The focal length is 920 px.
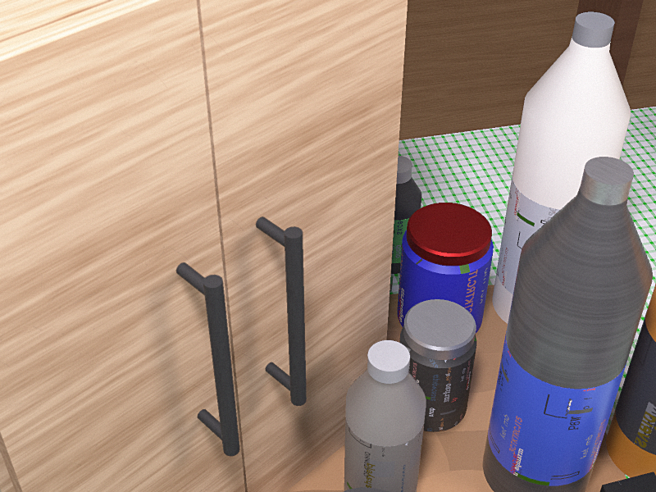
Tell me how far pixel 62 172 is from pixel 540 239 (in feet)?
1.06

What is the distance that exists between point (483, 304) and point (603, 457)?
176mm

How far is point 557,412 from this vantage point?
0.66 meters

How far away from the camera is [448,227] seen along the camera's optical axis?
83.2cm

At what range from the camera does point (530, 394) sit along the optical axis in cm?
66.0

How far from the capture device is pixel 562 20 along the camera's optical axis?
2757 mm

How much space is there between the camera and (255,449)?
2.248ft

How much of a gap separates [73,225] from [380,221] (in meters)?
0.26

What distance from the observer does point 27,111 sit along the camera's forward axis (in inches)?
15.86

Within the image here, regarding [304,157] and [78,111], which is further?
[304,157]

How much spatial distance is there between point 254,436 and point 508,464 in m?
0.20

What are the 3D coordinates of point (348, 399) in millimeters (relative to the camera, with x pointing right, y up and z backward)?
(15, -115, -683)

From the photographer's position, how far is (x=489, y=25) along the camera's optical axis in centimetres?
272.9

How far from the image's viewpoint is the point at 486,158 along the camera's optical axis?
1.12 metres

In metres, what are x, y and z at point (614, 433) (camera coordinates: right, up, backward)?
(0.241, -0.157, -0.770)

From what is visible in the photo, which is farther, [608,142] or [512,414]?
[608,142]

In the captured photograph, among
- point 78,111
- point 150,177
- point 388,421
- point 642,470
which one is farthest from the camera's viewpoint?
point 642,470
